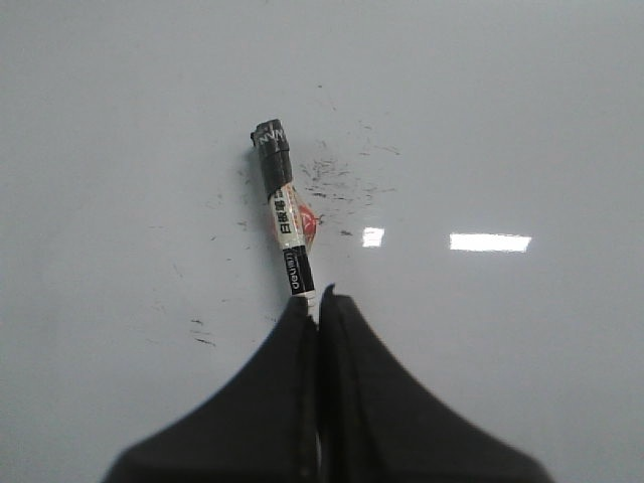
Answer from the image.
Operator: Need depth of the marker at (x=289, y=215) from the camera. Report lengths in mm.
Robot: Approx. 300 mm.
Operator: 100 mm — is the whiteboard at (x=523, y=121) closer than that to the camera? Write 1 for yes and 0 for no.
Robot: 0
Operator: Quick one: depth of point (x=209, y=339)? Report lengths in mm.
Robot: Approx. 320 mm.
